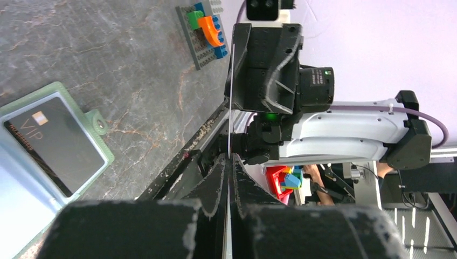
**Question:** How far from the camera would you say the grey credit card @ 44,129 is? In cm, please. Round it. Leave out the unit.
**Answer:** 21

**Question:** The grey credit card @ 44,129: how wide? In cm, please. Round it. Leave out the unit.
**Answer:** 5

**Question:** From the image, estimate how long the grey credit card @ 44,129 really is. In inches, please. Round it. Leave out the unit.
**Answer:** 3

